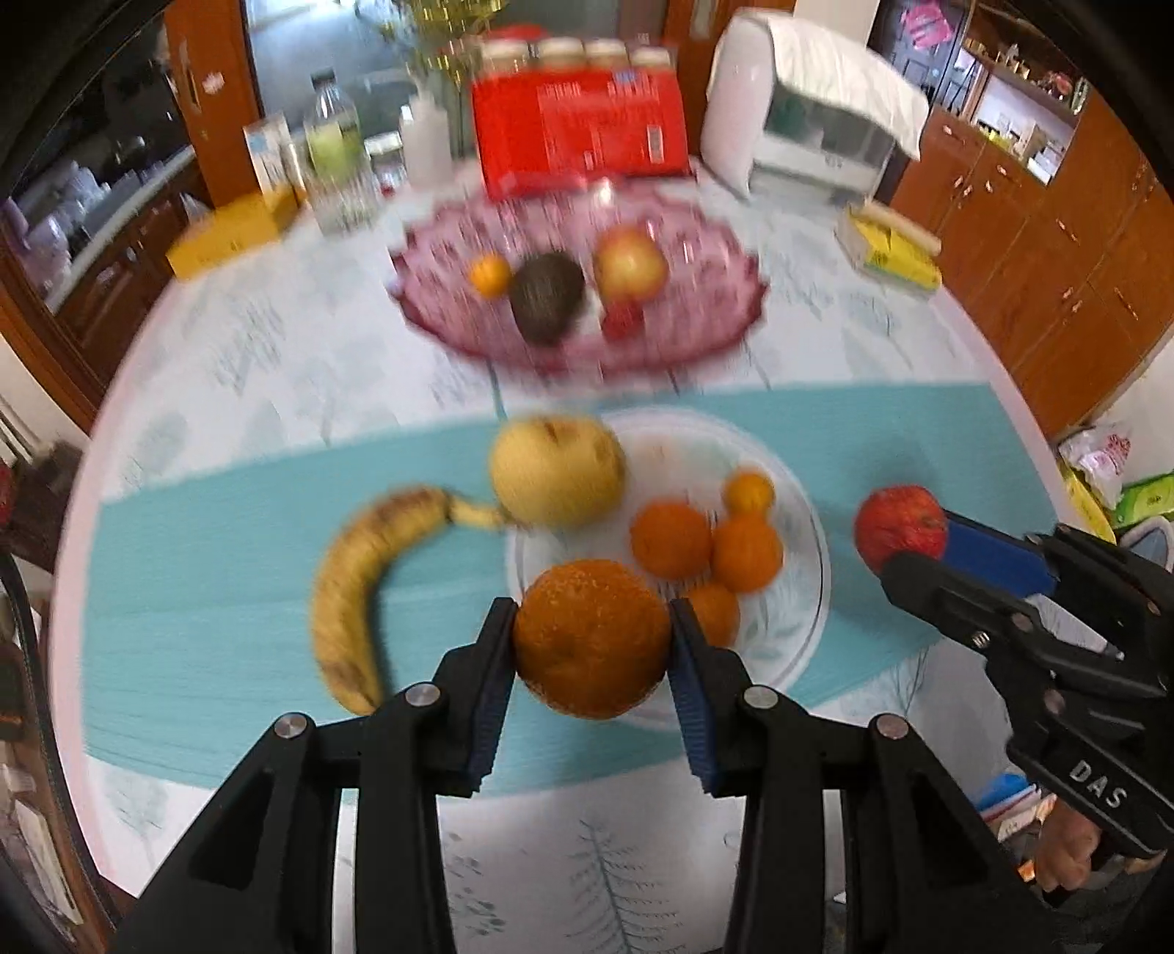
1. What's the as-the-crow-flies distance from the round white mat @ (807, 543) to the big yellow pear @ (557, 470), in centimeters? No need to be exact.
17 cm
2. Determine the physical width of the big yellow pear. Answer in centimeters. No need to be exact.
7 cm
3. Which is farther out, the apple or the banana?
the banana
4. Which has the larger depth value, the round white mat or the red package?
the red package
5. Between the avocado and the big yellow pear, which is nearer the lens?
the big yellow pear
